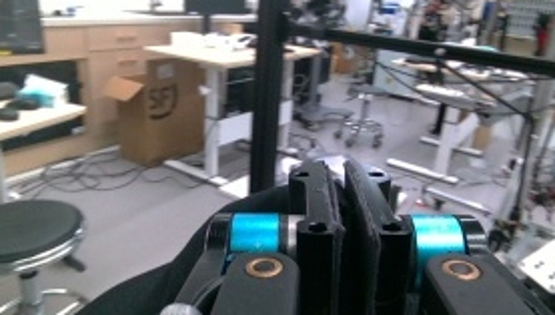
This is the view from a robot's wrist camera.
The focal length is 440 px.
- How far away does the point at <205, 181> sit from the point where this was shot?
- 8.7 ft
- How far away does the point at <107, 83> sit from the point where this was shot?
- 9.6 ft
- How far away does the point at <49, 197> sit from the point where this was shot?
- 7.7 ft
